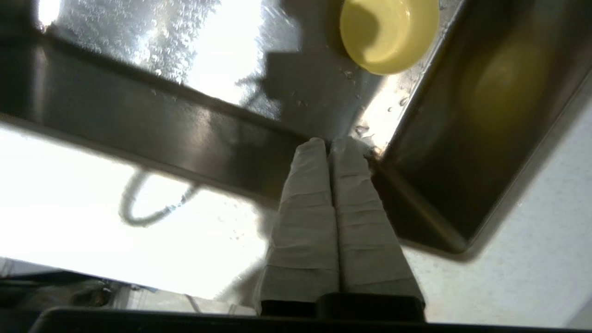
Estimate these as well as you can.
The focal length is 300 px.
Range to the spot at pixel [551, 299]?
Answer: About 29.1 cm.
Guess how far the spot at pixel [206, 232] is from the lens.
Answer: About 22.7 cm.
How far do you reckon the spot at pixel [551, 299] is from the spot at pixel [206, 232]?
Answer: About 33.6 cm.
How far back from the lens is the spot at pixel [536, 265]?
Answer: About 28.0 cm.
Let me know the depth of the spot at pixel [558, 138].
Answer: About 24.3 cm.
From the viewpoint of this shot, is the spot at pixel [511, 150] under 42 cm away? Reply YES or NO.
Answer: YES.
